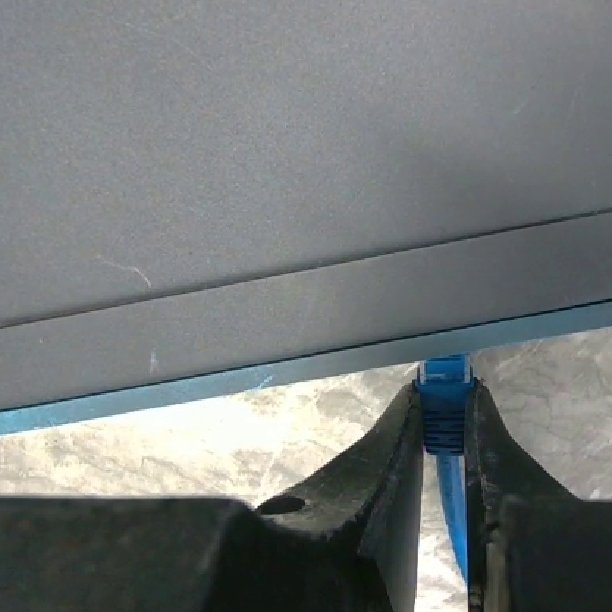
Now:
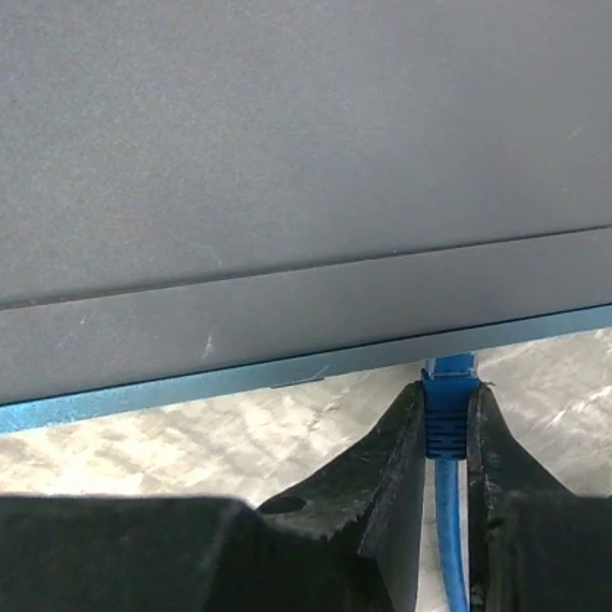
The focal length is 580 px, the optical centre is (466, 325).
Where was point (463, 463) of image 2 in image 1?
on the gripper
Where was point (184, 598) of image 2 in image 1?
on the gripper
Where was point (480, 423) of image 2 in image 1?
on the gripper
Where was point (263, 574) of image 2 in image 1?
on the gripper
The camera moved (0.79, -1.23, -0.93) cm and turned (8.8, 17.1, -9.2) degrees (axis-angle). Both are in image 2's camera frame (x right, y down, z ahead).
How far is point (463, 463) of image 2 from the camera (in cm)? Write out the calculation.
In image 1: it moves with the camera, so can't triangulate
Depth by eye ≈ 9.1 cm
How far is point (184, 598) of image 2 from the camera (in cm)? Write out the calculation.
In image 1: it moves with the camera, so can't triangulate
Depth by eye ≈ 3.0 cm
